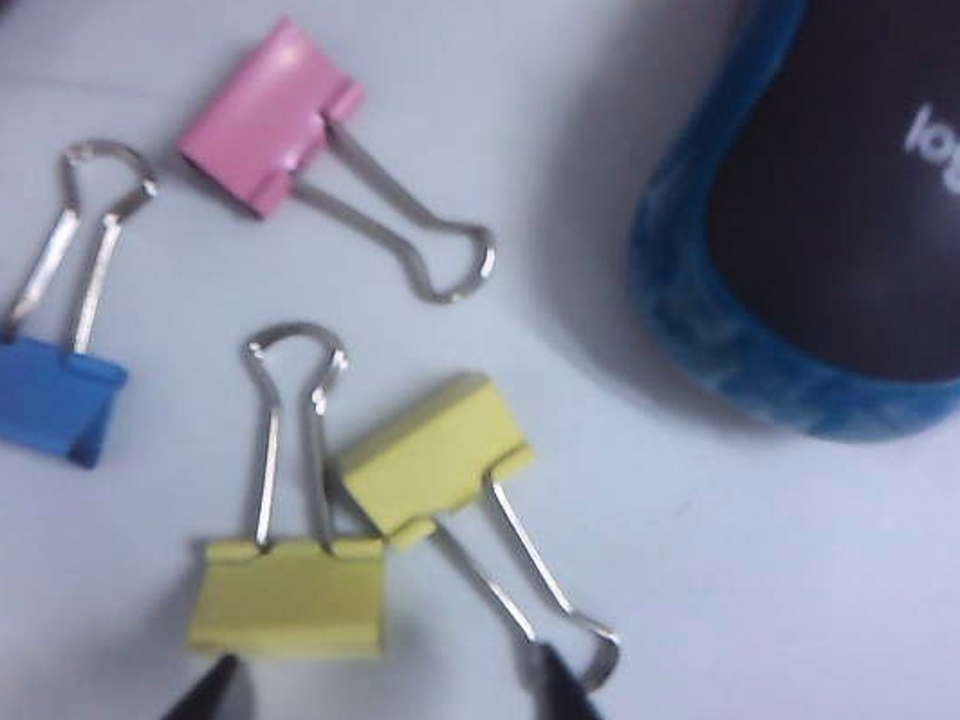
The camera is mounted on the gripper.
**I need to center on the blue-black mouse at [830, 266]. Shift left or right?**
right

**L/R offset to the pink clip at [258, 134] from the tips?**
left: 0.9 inches

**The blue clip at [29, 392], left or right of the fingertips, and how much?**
left: 2.1 inches

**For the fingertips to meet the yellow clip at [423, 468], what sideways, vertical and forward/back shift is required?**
right: 0.1 inches, up: 0.2 inches and forward: 1.2 inches

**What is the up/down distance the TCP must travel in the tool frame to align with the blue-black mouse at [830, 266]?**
up: 1.5 inches

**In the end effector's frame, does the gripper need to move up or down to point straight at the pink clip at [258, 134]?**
up

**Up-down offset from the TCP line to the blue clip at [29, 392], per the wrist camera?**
up: 0.6 inches

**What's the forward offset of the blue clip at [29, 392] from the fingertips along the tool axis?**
1.4 inches

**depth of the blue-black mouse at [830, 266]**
3.9 inches

